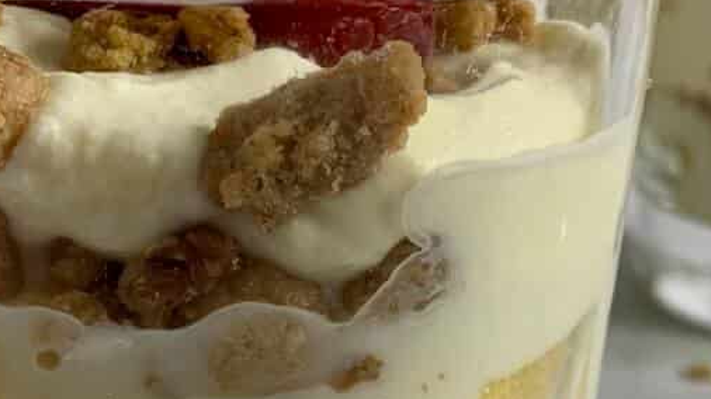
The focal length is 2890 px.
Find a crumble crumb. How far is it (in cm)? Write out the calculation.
Location: (314, 135)
Opposite edges: (208, 194), (423, 72)
Size in pixels = √((423 − 208)² + (194 − 72)²) = 247 px
Real size ≈ 2.0 cm
Distance from the camera = focal length × real size / size in pixels = 2890 × 2.0 / 247 = 23.4 cm
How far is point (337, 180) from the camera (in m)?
0.235
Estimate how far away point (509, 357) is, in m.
0.254
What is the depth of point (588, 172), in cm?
25.4
